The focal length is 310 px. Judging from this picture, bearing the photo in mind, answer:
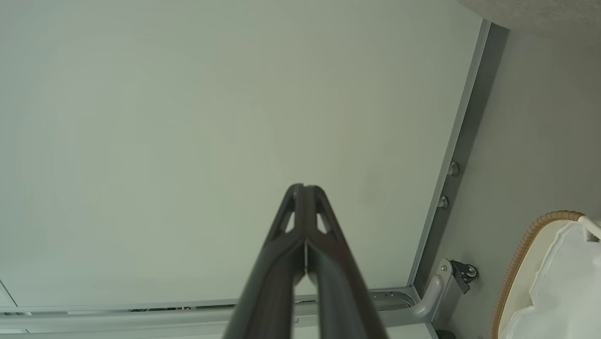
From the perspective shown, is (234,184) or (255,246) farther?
(255,246)

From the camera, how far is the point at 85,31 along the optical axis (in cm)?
51.6

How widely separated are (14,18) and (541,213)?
0.988 meters

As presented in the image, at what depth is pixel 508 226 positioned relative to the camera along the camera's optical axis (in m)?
0.625

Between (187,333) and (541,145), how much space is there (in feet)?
2.926

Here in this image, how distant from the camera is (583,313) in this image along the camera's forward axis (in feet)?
1.340

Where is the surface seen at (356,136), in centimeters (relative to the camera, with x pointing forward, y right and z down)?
(67.5, 12.4, -7.2)

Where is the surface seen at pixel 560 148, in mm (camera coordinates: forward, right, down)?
(506, 438, -35)

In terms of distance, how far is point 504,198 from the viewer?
0.637 metres

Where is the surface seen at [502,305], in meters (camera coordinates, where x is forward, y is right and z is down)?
(0.456, 0.306, 0.206)

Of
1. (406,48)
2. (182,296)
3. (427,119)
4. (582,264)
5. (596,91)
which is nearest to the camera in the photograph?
(582,264)

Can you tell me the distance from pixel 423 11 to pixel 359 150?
0.298m

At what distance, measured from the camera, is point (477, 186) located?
0.719m

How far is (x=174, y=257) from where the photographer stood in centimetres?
78.9

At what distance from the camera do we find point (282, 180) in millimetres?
713

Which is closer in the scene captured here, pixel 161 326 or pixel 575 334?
pixel 575 334

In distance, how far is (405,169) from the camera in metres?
0.727

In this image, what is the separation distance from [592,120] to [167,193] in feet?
2.601

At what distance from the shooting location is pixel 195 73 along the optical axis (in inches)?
22.77

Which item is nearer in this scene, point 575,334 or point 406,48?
point 575,334

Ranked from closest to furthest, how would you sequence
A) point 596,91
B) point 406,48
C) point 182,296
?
point 596,91, point 406,48, point 182,296

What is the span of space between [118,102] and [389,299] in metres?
0.878

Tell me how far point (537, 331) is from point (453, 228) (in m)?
0.389
